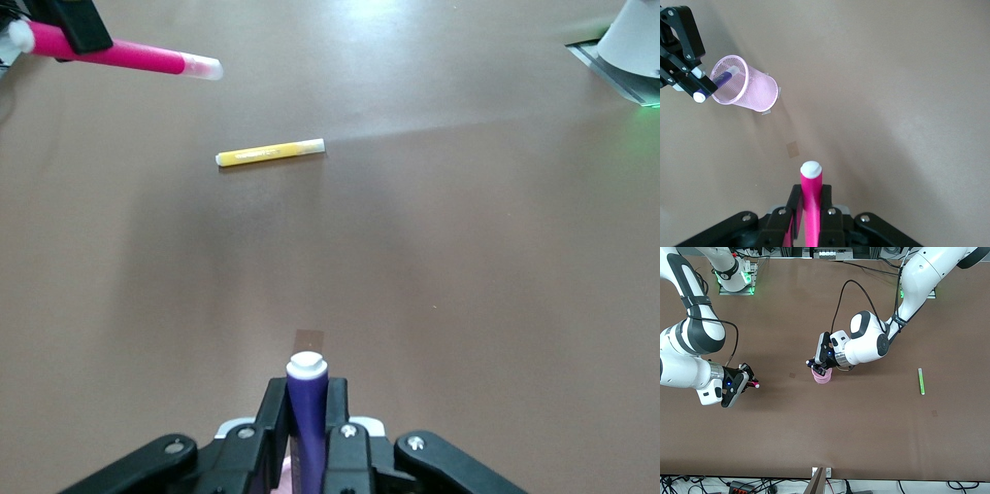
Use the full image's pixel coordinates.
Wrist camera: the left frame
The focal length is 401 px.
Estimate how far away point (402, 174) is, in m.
0.466
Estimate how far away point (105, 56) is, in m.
0.330
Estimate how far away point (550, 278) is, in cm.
36.3
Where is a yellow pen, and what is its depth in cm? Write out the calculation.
Position in the image: (272, 154)
Edge pixels: (216, 160), (323, 145)
Span in pixels = √((323 - 216)² + (160 - 145)²) = 108 px
True span ≈ 13.4 cm
Distance = focal length × true span / span in pixels = 401 × 13.4 / 108 = 49.8 cm
